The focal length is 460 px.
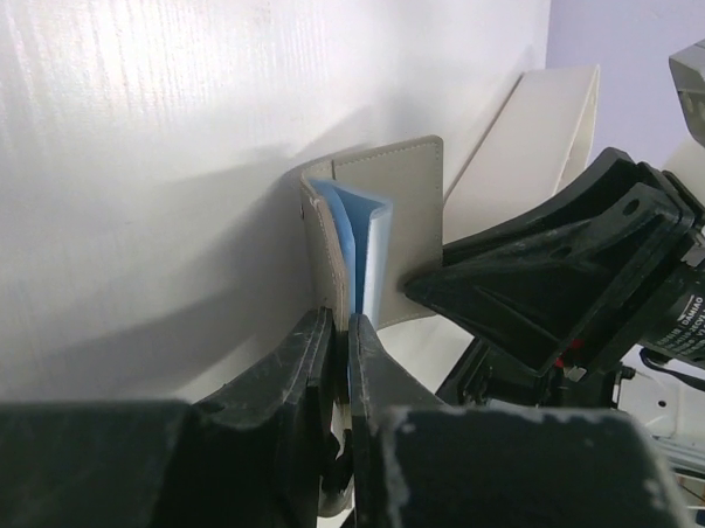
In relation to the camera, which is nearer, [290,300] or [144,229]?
[144,229]

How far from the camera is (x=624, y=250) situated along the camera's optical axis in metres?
0.188

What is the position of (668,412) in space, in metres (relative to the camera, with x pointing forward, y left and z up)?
(0.433, -0.306, -0.144)

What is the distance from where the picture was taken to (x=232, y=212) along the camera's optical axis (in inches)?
6.69

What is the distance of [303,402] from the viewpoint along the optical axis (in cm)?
8.0

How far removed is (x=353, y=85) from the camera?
0.749 feet

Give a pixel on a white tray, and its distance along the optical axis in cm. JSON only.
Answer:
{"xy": [526, 147], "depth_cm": 38.8}

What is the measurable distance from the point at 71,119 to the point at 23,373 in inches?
2.60

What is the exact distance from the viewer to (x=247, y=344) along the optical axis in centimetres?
18.7

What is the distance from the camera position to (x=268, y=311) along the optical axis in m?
0.195

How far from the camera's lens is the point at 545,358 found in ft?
0.736

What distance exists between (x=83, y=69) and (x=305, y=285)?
4.91 inches

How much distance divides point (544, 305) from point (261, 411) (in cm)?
18.0

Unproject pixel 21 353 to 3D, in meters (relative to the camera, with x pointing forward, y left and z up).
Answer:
(0.114, 0.084, -0.023)

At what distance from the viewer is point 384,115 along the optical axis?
25.9cm

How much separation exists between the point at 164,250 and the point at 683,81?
21.5cm

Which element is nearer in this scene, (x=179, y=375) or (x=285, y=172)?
(x=179, y=375)

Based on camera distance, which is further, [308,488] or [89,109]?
[89,109]
